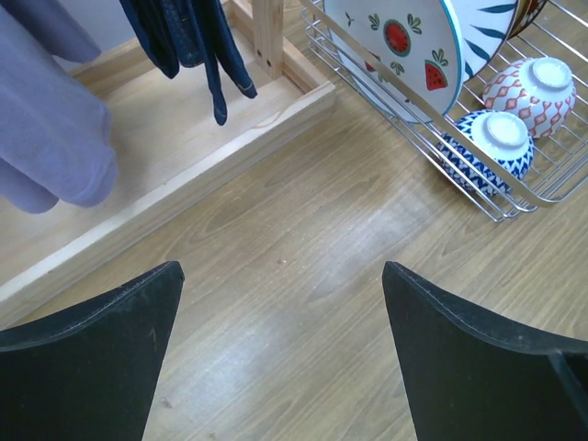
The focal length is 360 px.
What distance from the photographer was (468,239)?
17.78 inches

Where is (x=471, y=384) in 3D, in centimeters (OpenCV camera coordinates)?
(3.7, 3.4, 7.6)

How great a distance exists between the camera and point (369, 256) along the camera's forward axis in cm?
43.9

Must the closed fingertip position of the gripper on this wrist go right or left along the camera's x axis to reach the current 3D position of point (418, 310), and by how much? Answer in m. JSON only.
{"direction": "right", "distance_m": 0.043}

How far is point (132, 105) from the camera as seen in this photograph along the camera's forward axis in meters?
0.504

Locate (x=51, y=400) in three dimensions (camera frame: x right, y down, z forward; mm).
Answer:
(-50, 36, 72)

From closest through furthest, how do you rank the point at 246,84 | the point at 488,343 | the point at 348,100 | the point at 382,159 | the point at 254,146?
the point at 488,343 < the point at 246,84 < the point at 254,146 < the point at 382,159 < the point at 348,100

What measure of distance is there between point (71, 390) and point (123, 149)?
1.511 feet

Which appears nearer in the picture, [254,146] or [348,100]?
[254,146]

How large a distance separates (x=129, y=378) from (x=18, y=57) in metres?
0.279

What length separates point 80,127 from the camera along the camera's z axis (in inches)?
12.37

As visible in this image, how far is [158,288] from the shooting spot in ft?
0.415

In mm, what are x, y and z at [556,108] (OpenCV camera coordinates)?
(329, -147, 450)

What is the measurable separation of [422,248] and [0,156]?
1.381 feet

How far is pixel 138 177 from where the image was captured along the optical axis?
1.521 ft

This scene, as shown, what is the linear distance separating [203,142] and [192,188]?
90 millimetres

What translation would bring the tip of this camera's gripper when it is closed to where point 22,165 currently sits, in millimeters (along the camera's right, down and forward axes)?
(-199, -63, 117)

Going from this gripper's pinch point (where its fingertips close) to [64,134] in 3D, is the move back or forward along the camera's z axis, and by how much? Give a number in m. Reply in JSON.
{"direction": "forward", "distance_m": 0.143}

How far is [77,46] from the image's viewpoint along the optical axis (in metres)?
0.353

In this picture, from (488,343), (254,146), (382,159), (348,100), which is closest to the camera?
(488,343)

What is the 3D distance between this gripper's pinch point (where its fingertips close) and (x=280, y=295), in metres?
0.276

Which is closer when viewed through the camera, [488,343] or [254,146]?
[488,343]

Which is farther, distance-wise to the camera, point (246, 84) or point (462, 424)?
point (246, 84)

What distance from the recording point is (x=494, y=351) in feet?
0.218

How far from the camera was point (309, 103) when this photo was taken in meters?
0.455

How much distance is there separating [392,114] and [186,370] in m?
0.408

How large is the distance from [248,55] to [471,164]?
1.166ft
